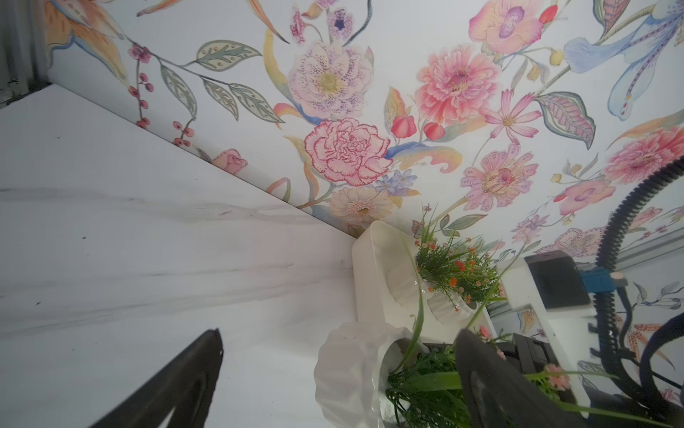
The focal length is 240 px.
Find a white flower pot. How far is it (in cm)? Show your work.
Location: (440, 305)
Endpoints: (438, 321), (459, 296)
Size in the image = √((459 − 438)² + (321 − 296)²) = 33 px
True size ≈ 7.9 cm
Distance from the camera = focal length × true size / size in the image = 240 × 7.9 / 33 = 57.5 cm
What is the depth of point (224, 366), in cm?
27.7
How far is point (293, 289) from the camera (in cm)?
38.8
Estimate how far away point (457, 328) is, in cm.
60.9
